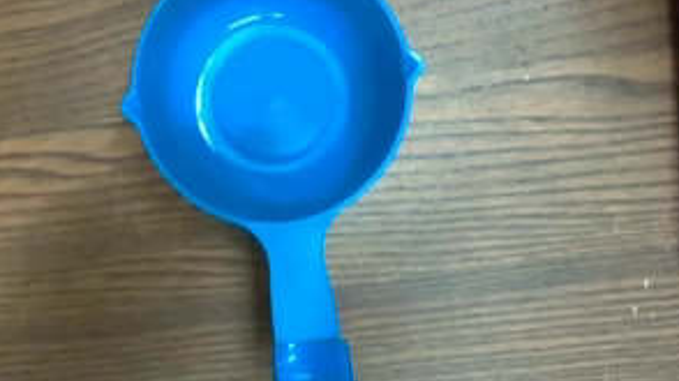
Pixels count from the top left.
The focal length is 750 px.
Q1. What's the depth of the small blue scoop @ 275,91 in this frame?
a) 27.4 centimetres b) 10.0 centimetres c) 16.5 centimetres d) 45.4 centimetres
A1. a) 27.4 centimetres

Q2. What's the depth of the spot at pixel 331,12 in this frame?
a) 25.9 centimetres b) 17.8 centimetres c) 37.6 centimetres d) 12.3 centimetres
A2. a) 25.9 centimetres

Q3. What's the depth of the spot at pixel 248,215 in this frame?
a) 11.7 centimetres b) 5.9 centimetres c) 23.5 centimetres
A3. c) 23.5 centimetres

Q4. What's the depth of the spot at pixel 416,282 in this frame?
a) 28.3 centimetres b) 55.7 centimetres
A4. a) 28.3 centimetres

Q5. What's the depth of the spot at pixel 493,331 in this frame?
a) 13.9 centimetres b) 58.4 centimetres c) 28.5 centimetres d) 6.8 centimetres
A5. c) 28.5 centimetres

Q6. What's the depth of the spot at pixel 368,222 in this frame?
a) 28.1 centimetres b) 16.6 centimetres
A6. a) 28.1 centimetres

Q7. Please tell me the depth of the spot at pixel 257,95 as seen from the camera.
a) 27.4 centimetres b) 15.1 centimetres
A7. a) 27.4 centimetres

